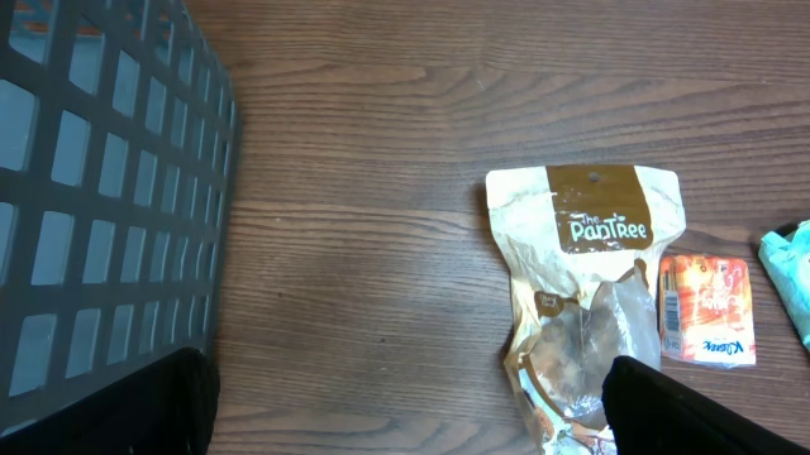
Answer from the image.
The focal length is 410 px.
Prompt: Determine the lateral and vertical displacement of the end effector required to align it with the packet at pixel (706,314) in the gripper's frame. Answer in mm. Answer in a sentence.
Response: To center the packet at pixel (706,314) on the tool axis, the gripper moves 214 millimeters to the right and 109 millimeters down.

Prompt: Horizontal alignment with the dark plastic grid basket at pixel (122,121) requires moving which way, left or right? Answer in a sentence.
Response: Aligning the TCP with the dark plastic grid basket requires a shift to the left.

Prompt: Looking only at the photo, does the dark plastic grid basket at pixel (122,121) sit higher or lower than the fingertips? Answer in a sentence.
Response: The dark plastic grid basket at pixel (122,121) is higher in the photo.

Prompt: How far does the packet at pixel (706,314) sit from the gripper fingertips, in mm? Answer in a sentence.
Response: Right now, the packet at pixel (706,314) is 290 millimeters from the gripper tips.

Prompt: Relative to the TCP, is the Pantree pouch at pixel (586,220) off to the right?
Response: Yes.

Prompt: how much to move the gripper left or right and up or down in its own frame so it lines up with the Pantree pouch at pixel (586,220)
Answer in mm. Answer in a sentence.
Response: To line the gripper up with the Pantree pouch at pixel (586,220) in its own frame, it should move 123 millimeters to the right and 46 millimeters down.

